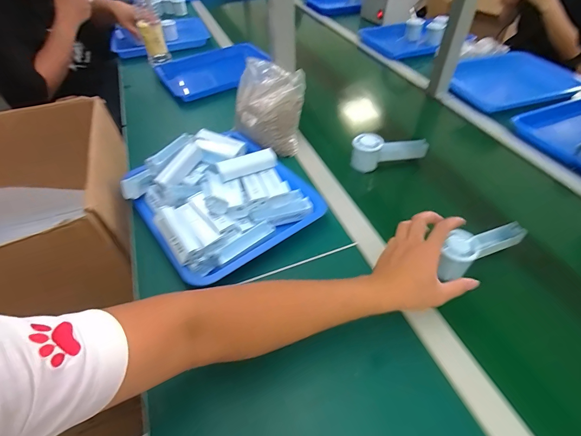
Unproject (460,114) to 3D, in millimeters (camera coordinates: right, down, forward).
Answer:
(434, -263, 843)

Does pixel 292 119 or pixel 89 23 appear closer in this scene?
pixel 292 119

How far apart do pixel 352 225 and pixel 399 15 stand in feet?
3.20

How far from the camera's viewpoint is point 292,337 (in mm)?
377

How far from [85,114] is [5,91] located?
663mm

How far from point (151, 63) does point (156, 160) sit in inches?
25.70

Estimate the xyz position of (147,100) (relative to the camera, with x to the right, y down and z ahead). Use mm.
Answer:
(-420, -345, 970)

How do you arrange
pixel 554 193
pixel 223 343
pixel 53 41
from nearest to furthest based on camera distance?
pixel 223 343 → pixel 554 193 → pixel 53 41

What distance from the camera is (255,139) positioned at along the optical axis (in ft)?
2.23

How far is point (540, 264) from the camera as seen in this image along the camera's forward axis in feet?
2.52

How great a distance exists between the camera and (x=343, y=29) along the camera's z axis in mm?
1441

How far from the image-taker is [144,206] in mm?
574

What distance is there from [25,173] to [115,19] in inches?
28.21

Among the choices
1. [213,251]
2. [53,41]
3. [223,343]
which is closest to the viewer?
[223,343]

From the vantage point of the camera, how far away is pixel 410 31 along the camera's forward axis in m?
1.19

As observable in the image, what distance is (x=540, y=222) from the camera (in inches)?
30.44

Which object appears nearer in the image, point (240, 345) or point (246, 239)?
point (240, 345)

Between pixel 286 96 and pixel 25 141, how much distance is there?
0.58m

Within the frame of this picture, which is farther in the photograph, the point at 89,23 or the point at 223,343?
the point at 89,23

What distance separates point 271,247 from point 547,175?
26.31 inches

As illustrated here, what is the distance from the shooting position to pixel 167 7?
144.3cm

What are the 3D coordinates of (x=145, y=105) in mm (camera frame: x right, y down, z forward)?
(-421, -327, 964)

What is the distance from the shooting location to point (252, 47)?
3.530 ft
